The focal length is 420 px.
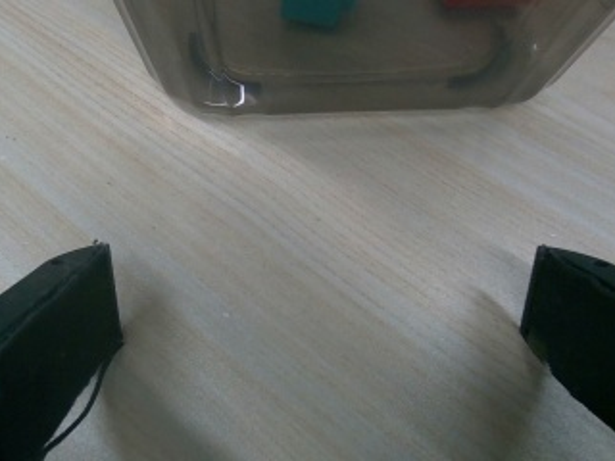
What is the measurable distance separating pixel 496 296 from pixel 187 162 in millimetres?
89

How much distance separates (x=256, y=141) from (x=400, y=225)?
48 millimetres

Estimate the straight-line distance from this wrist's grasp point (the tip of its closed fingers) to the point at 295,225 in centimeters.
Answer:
0.9

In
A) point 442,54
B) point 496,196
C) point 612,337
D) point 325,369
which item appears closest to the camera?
point 612,337

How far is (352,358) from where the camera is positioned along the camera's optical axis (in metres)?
0.097

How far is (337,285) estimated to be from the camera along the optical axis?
10.4cm

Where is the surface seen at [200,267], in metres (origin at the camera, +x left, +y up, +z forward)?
(0.027, -0.009, 0.104)

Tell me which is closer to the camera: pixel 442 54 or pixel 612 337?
pixel 612 337

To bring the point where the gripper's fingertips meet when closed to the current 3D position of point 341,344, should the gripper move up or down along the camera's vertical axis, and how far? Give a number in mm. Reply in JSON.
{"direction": "down", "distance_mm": 20}

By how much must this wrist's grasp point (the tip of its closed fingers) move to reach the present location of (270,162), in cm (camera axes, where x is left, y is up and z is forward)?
(1.3, 2.6, 0.7)

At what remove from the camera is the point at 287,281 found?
104 millimetres

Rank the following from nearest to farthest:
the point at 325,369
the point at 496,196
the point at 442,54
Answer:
the point at 325,369 < the point at 496,196 < the point at 442,54

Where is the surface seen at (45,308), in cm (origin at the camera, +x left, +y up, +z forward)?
(4.0, -1.2, 6.1)

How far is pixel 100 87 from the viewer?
129 millimetres

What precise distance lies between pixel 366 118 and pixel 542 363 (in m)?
0.080

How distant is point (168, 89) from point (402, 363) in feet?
0.340

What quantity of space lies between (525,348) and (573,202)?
4.5 centimetres

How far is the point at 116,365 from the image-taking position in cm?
9.3

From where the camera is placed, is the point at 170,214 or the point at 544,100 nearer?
the point at 170,214

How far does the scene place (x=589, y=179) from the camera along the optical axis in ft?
0.400

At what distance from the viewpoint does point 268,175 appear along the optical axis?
0.386 feet

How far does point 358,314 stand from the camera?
10.1cm

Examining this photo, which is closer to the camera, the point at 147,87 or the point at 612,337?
the point at 612,337

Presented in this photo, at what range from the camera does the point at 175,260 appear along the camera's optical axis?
0.344ft

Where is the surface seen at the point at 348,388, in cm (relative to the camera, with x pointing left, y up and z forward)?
(-0.9, -3.5, 9.4)

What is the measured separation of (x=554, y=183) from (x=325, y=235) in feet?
0.219

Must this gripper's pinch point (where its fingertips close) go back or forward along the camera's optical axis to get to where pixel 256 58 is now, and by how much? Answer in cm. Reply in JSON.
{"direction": "forward", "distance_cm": 2.1}
